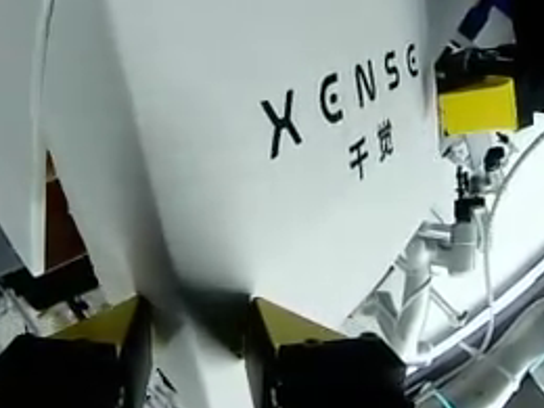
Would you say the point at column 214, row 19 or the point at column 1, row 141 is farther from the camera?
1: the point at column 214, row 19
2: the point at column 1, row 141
2
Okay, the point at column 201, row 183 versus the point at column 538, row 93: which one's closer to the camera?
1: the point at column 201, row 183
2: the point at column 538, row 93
1
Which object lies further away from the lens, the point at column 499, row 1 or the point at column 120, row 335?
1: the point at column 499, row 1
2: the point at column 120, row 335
1
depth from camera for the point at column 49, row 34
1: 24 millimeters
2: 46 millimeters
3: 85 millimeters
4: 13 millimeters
3
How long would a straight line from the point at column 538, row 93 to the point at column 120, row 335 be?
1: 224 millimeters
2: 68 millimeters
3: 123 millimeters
1
